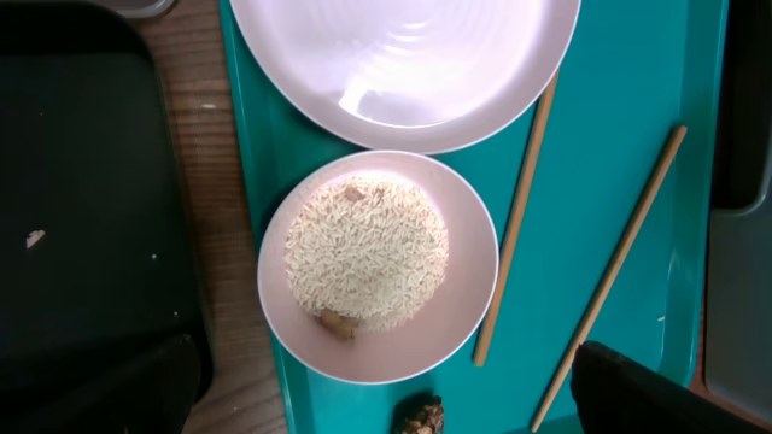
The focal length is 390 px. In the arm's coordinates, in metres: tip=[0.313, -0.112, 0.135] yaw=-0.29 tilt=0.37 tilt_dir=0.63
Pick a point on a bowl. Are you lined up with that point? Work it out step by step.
Bowl: pixel (387, 356)
Going straight down, the gripper lands at: (334, 243)
Gap right in the image ≈ 0.028 m
Gap up in the image ≈ -0.062 m
Image right, in the arm's axes = (cos(yaw), sin(yaw)) = (cos(-0.29), sin(-0.29)) = (0.958, -0.286)
Image up, in the arm's axes = (-sin(yaw), cos(yaw)) = (0.286, 0.958)
Move = gap right × image right + gap up × image up = 0.028 × (0.958, -0.286) + (-0.062) × (0.286, 0.958) = (0.009, -0.067) m
Goal = tip + move = (0.313, -0.112) + (0.009, -0.067) = (0.322, -0.179) m
Distance to move = √(0.009² + (-0.067)²) = 0.068 m
Lined up (within 0.02 m)? 0.068 ≥ 0.02, so no
